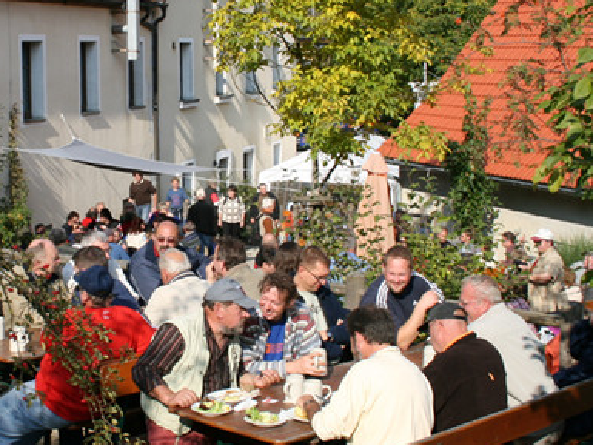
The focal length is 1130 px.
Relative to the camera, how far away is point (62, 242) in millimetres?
16171

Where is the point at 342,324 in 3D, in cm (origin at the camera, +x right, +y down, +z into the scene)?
(34, 77, 879)

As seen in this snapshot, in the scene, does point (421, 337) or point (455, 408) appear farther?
point (421, 337)

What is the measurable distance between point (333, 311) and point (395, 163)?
27.1 ft

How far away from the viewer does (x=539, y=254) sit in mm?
11847

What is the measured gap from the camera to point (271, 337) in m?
7.61

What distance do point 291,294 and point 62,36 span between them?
14.0m

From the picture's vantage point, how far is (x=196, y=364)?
6603 mm

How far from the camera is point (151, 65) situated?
24.0 metres

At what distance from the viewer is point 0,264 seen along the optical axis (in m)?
4.11

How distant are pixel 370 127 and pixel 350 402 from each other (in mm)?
14086

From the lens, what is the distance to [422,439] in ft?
18.6

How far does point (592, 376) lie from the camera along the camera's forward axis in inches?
300

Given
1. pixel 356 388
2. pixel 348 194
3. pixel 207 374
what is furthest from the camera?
pixel 348 194

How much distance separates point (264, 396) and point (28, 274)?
9.69 feet

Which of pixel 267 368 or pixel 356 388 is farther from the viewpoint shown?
pixel 267 368

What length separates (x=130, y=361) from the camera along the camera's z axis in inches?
274

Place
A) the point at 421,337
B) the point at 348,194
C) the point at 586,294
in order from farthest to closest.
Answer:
the point at 348,194 > the point at 586,294 > the point at 421,337

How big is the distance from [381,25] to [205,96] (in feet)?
31.2

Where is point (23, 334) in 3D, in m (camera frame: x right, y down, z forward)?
(-1.85, 0.77, 7.58)

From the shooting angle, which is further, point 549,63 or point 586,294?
point 586,294

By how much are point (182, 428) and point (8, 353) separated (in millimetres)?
1645

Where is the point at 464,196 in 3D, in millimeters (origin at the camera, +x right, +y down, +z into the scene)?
(1894, -306, 13277)
